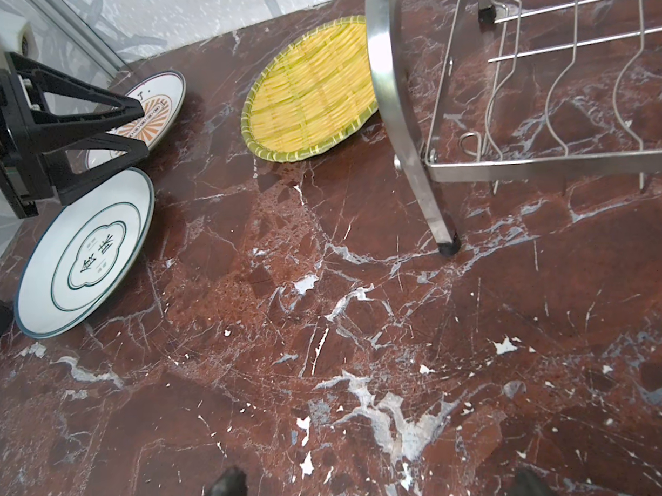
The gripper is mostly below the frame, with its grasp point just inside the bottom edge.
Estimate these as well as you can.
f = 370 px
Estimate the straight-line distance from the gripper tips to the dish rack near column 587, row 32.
348 mm
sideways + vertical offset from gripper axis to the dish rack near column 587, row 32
174 mm to the right / 120 mm up
